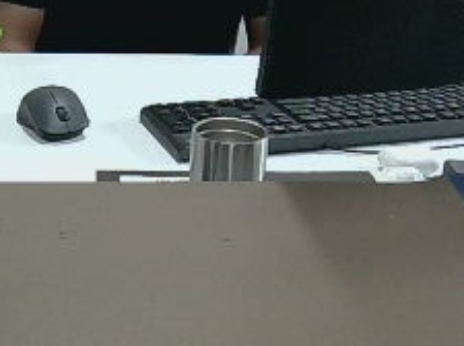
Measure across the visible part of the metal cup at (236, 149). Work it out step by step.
Physical size ≈ 5.6 cm
Edge pixels: (190, 149), (267, 149)
Size in pixels = 267 − 190 = 77 px
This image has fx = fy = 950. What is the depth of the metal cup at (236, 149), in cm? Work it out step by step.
Depth = focal length × physical size ÷ size in pixels = 950 × 5.6 ÷ 77 = 69.1 cm
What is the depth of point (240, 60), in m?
1.307
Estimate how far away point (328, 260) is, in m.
0.564
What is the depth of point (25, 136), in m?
1.023
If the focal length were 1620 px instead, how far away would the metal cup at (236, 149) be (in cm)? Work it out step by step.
Depth = focal length × physical size ÷ size in pixels = 1620 × 5.6 ÷ 77 = 117.8 cm
